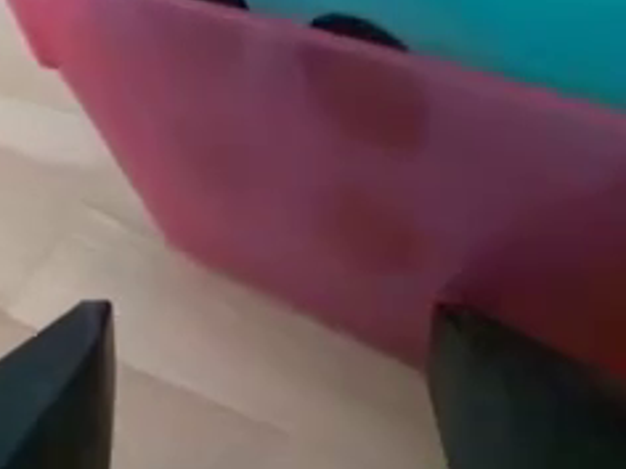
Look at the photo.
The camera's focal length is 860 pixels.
Q1. the depth at pixel (x=155, y=94)?
A1. 10.2 cm from the camera.

Q2. What's the z-distance of pixel (x=200, y=239) from the camera?
A2. The depth is 13.5 cm.

Q3. If I drew a straight line from pixel (x=43, y=205) to pixel (x=523, y=353), how long would it be?
A3. Roughly 9.6 cm in a straight line.

Q4. depth check: pixel (x=19, y=59) beyond pixel (x=523, y=353)?
A4. yep

